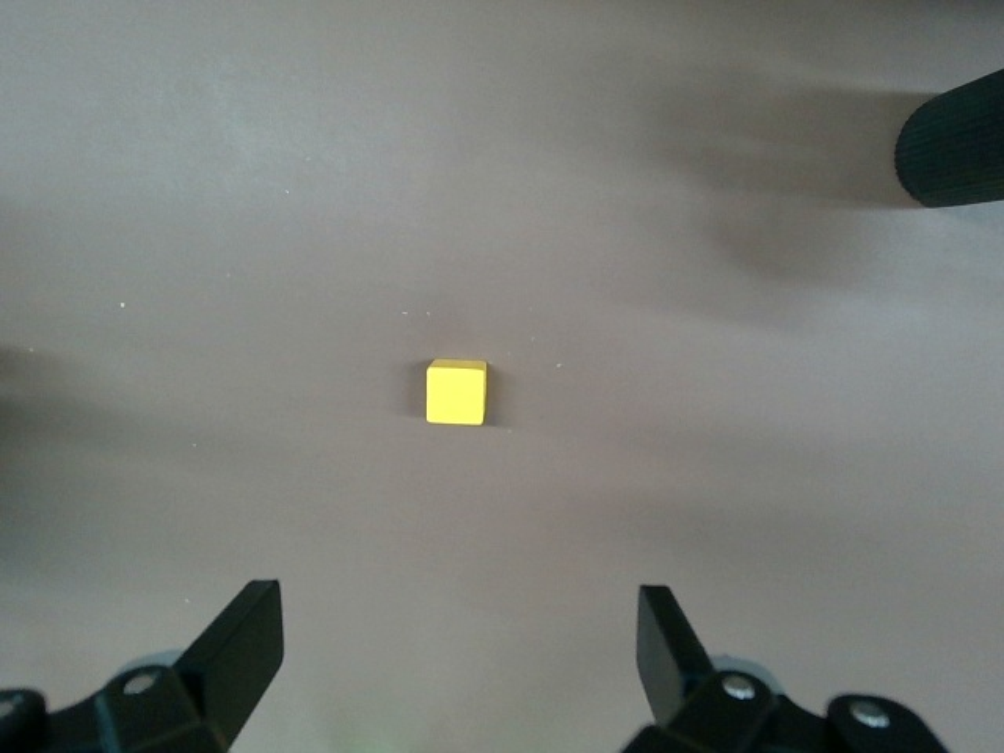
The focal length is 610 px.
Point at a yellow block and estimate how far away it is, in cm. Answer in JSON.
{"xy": [455, 383], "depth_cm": 52.1}
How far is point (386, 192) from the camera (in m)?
0.54
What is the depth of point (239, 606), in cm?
13.4
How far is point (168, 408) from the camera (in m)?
0.58
